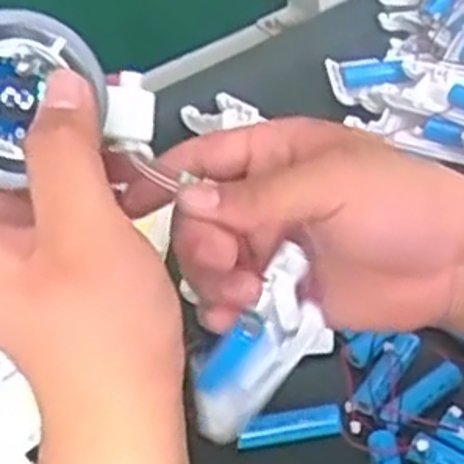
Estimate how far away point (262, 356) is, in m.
0.395
